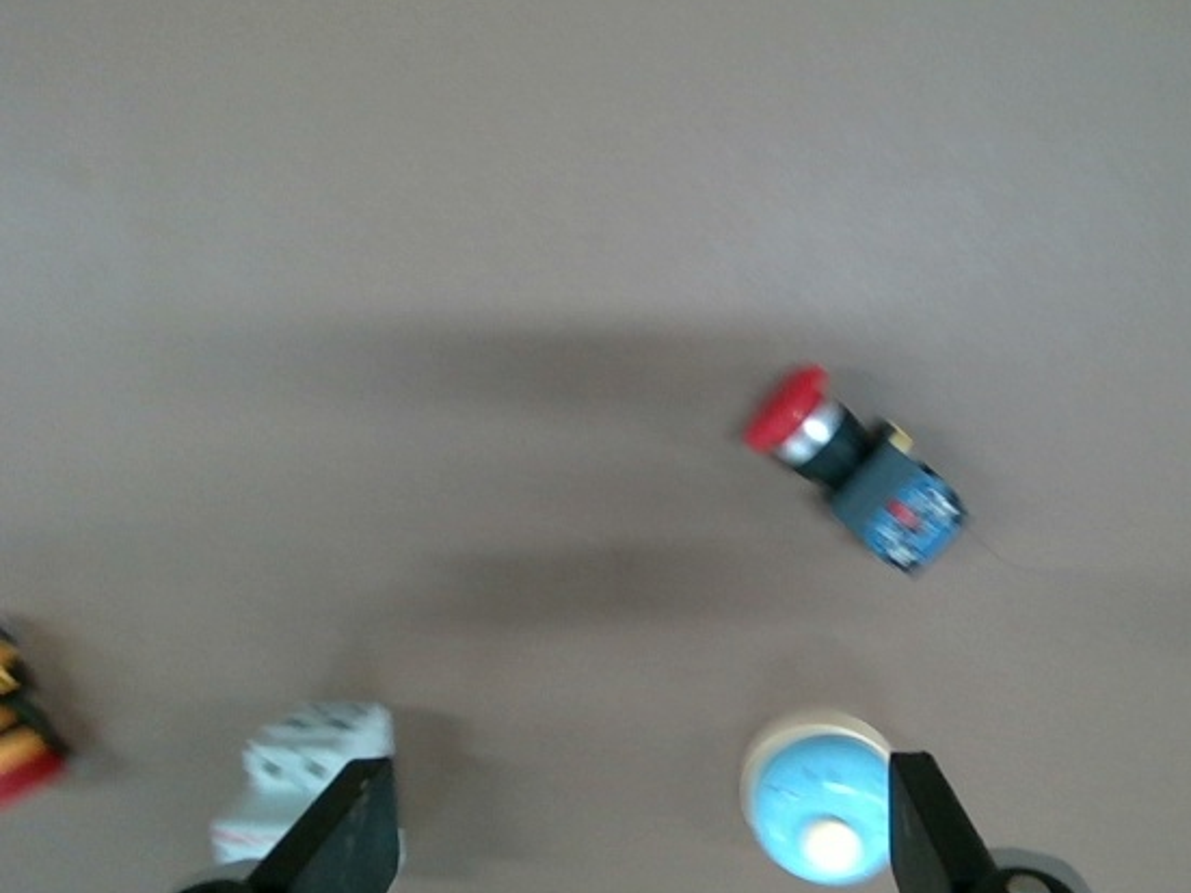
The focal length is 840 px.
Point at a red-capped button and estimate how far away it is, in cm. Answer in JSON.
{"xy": [800, 394], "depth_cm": 28.6}
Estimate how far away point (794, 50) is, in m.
0.292
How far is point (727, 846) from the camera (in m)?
0.355
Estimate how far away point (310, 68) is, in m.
0.302
